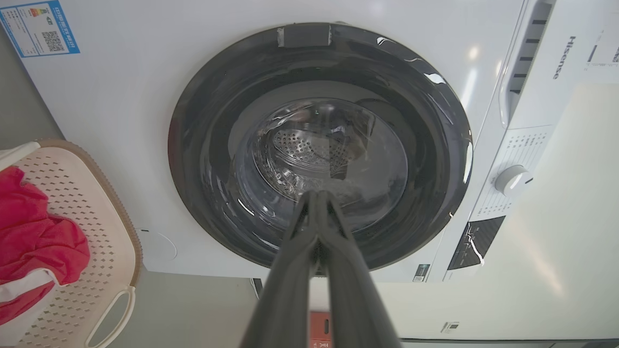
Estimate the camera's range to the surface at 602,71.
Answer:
12.5 inches
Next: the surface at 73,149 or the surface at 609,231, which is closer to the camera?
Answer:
the surface at 73,149
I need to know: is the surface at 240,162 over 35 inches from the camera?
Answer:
no
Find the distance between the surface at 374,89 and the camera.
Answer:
13.5 inches
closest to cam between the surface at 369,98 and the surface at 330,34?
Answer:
the surface at 330,34
